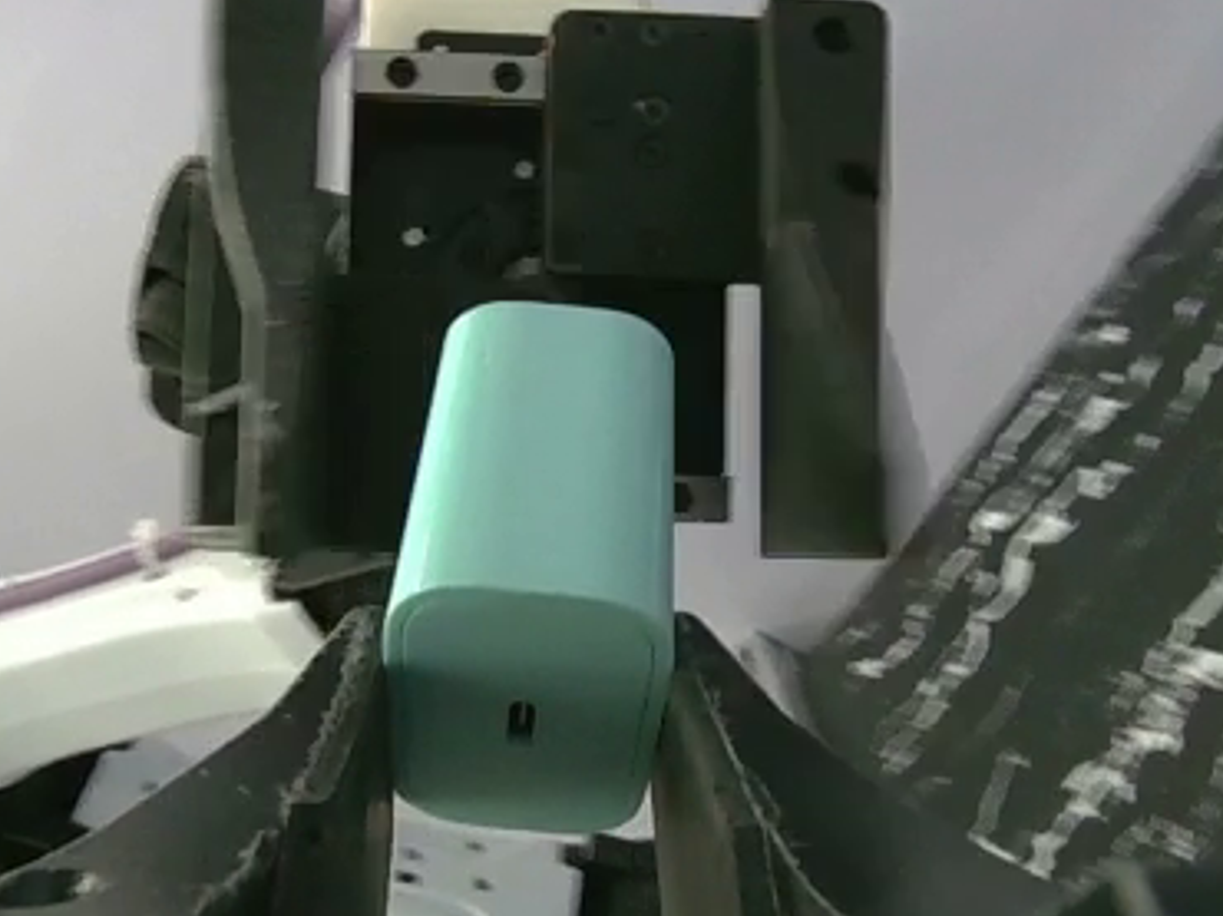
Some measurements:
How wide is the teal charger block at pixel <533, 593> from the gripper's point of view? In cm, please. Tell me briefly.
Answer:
Measured across, the teal charger block at pixel <533, 593> comes to 2.6 cm.
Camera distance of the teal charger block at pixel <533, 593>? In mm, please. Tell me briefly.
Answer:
In camera coordinates, the teal charger block at pixel <533, 593> has a depth of 118 mm.
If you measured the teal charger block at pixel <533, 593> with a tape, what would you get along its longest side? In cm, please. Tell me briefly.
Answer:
In real life, the teal charger block at pixel <533, 593> is about 5.5 cm long.
